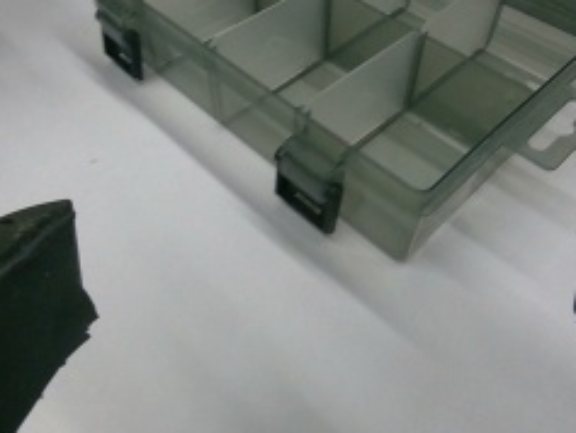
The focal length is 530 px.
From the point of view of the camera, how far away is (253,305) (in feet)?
0.58

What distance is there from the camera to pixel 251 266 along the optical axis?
7.27 inches

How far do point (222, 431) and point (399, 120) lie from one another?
5.51 inches

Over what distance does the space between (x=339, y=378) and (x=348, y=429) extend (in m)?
0.01

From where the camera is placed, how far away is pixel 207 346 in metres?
0.17

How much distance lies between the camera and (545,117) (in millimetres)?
175

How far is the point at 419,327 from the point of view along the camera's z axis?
0.563 feet

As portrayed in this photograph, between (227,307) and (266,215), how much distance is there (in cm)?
3.9

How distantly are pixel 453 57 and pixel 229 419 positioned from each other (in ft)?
0.47

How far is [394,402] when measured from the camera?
158 mm

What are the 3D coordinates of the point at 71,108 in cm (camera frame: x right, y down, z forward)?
(-9.6, -4.8, 23.1)

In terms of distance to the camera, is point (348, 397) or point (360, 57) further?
point (360, 57)

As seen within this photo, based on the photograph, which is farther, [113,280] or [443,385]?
[113,280]

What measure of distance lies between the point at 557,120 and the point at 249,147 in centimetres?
11.5

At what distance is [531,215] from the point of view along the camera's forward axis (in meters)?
0.20

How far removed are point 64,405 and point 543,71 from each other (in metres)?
0.24

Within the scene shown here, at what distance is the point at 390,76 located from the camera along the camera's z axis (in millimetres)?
198

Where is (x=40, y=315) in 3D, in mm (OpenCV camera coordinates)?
(-35, 14, 75)

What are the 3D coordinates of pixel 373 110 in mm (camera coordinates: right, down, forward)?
(33, -42, 206)

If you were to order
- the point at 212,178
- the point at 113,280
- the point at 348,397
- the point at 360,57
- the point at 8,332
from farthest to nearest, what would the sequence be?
the point at 360,57, the point at 212,178, the point at 113,280, the point at 348,397, the point at 8,332

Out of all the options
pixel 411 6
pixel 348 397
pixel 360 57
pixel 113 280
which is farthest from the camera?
pixel 411 6

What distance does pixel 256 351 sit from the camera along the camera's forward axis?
167mm

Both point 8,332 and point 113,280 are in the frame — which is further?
point 113,280
